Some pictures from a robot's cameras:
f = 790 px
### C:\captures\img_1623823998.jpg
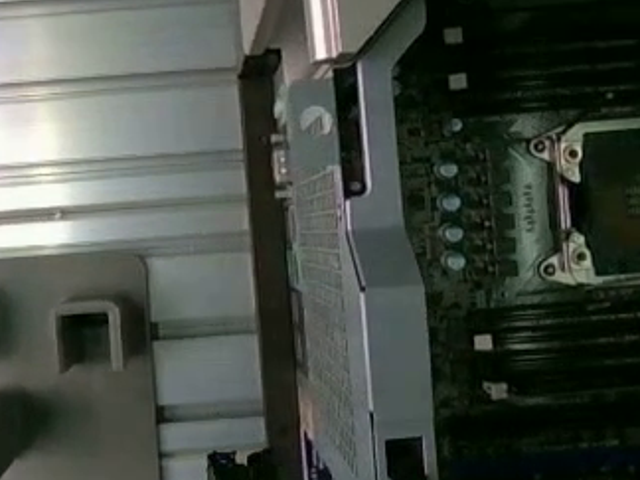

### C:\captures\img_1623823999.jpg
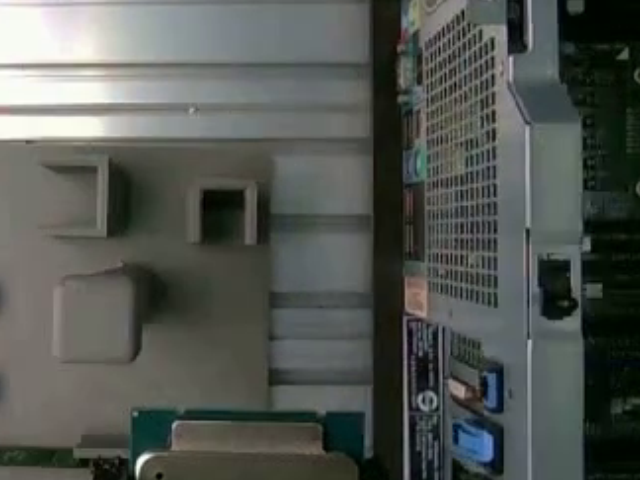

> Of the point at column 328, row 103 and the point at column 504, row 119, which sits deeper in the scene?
the point at column 328, row 103
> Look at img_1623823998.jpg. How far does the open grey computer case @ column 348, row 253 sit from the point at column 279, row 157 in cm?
13.3 centimetres
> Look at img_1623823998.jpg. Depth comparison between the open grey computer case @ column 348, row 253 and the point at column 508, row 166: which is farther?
the point at column 508, row 166
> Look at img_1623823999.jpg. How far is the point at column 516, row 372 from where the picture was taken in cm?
25.7 centimetres
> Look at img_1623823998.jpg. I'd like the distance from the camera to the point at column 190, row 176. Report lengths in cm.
36.7 centimetres
